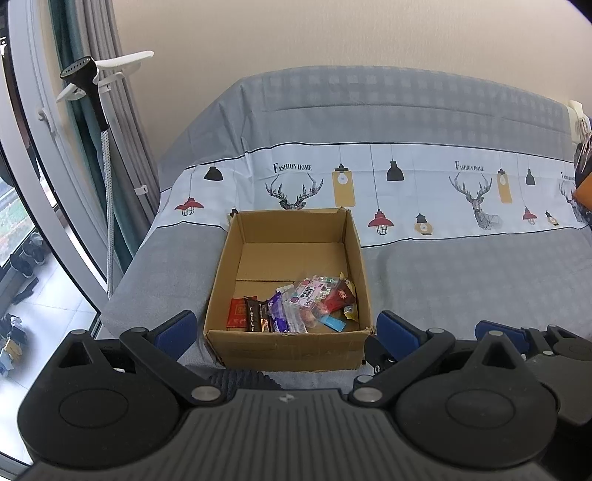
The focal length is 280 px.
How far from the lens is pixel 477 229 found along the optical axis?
73.0cm

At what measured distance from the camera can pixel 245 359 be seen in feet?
1.573

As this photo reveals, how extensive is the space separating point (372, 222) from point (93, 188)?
1.019 m

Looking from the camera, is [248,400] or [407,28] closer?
[248,400]

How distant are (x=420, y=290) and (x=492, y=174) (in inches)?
22.28

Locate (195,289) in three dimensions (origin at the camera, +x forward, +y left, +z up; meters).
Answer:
(0.497, 0.177, -0.077)

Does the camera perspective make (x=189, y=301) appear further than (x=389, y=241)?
No

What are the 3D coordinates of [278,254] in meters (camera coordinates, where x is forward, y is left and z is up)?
(0.703, 0.028, -0.014)

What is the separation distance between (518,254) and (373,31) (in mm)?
869

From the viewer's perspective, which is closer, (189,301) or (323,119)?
(189,301)

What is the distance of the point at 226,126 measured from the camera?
809 millimetres

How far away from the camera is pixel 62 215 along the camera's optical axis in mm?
873

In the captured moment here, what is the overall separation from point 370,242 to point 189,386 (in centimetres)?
73.5

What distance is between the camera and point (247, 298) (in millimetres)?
589

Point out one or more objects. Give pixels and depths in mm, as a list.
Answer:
- pole (100, 110): 623 mm
- grey sheet (463, 281): 604 mm
- open cardboard box (289, 348): 450 mm

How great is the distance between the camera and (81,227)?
95.1 centimetres

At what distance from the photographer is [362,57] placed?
764 mm

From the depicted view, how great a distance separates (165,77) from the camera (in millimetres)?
854
